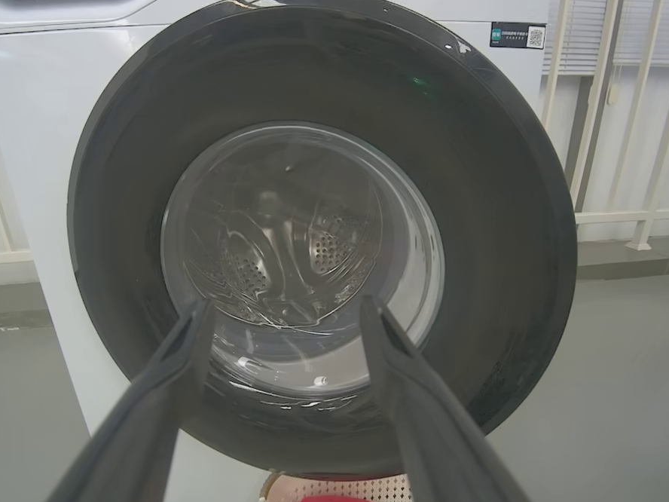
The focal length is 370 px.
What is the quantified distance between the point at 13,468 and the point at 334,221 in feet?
2.897

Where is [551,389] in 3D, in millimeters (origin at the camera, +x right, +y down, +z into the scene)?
(553, 356, 980)

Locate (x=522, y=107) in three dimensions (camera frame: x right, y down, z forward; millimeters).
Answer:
(137, -105, 291)

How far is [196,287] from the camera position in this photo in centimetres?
47.5

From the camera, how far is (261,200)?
460 mm

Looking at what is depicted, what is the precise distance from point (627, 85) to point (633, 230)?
0.572m

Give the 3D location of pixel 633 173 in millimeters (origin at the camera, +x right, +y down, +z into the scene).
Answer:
(1155, -297, 1550)

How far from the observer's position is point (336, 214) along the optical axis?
480 millimetres

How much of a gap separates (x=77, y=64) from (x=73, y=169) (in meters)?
0.112

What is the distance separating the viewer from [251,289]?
19.66 inches

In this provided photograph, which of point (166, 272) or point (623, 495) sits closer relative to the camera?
point (166, 272)

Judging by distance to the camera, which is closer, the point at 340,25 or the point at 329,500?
the point at 340,25

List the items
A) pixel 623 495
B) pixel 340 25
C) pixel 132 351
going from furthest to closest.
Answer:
pixel 623 495, pixel 132 351, pixel 340 25

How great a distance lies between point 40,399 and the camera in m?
0.868

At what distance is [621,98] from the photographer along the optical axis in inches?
57.20

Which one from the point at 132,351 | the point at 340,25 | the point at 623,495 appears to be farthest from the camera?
the point at 623,495

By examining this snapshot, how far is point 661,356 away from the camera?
1.116 m

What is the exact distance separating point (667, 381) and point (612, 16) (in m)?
1.143

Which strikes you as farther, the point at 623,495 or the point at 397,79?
the point at 623,495

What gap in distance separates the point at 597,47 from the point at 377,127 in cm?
148.1

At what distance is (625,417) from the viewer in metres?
0.881

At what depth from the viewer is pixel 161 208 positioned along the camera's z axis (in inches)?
16.26

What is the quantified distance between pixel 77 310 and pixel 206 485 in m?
0.363
